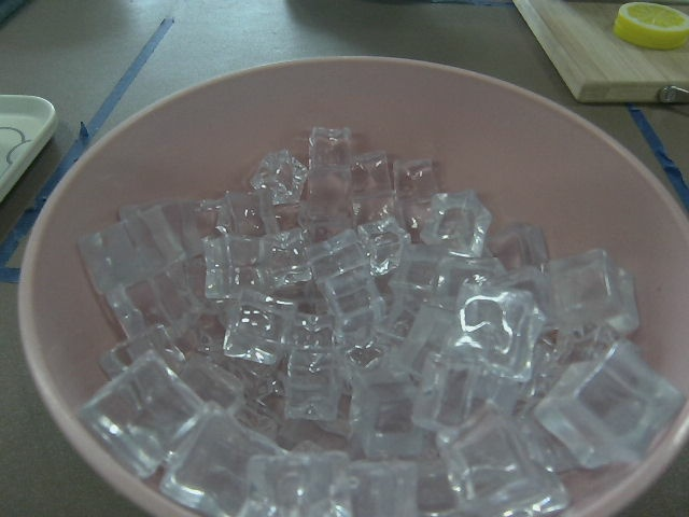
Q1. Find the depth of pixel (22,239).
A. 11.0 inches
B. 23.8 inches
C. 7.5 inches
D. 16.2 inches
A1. A

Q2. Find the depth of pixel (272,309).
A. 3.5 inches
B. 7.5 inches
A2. B

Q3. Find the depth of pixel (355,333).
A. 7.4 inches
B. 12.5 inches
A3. A

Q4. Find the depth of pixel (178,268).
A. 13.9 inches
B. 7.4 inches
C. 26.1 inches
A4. B

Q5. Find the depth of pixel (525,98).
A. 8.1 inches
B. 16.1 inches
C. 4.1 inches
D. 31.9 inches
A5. A

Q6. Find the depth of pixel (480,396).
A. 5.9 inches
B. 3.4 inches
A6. A

